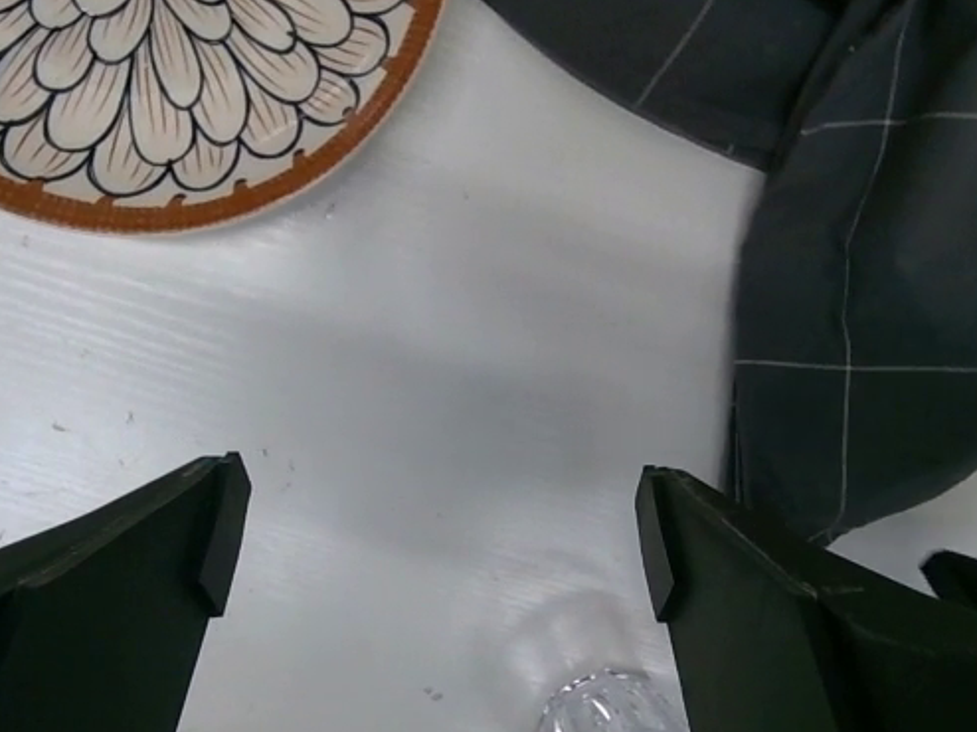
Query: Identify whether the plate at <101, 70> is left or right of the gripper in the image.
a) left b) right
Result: a) left
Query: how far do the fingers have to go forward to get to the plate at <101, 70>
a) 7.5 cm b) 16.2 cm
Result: b) 16.2 cm
